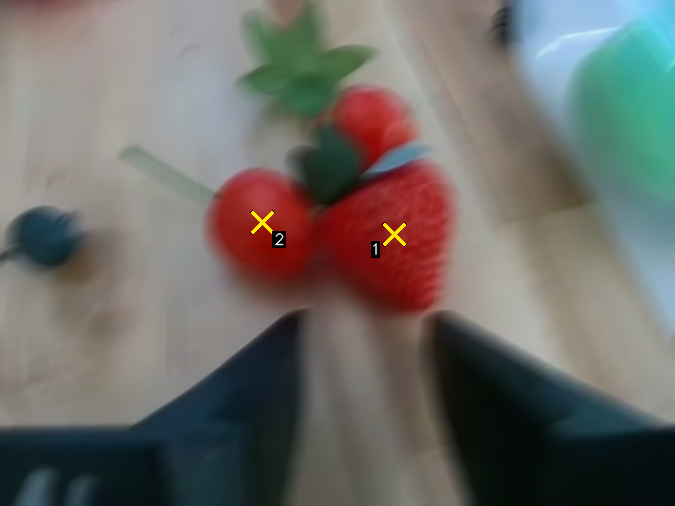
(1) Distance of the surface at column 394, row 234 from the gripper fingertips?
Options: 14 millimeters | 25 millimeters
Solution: 25 millimeters
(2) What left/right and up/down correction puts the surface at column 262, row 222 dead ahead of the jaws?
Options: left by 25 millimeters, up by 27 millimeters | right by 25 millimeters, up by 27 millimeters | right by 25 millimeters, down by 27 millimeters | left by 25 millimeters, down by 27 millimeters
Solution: left by 25 millimeters, up by 27 millimeters
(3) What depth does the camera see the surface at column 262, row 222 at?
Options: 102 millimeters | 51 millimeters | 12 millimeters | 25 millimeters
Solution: 102 millimeters
